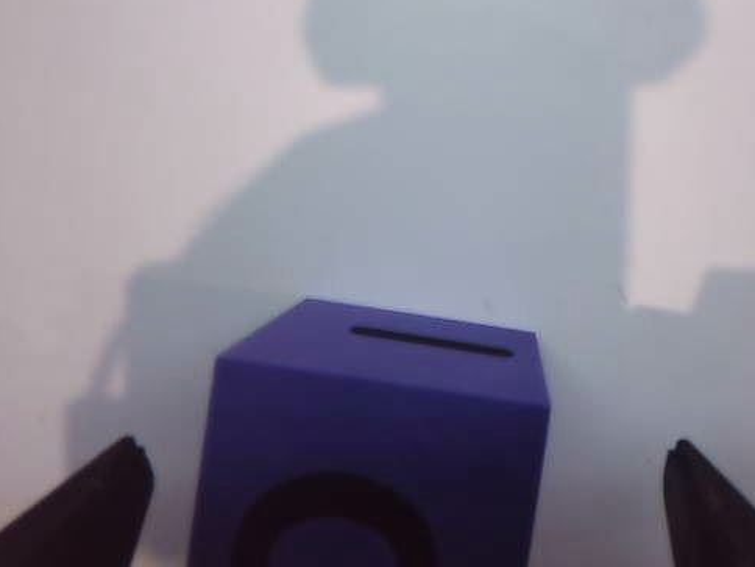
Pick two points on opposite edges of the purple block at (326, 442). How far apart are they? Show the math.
Physical size ≈ 4.9 cm
Edges: (208, 427), (540, 470)
Size in the image = √((540 - 208)² + (470 - 427)²) = 335 px
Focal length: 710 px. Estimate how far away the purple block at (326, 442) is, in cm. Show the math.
Distance = focal length · physical size / size in the image = 710 · 4.9 / 335 = 10.4 cm
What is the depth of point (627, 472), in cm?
15.5
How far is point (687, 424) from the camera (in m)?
0.155
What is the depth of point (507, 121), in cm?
15.4
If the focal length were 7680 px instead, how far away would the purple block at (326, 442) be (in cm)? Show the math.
Distance = focal length · physical size / size in the image = 7680 · 4.9 / 335 = 112.3 cm
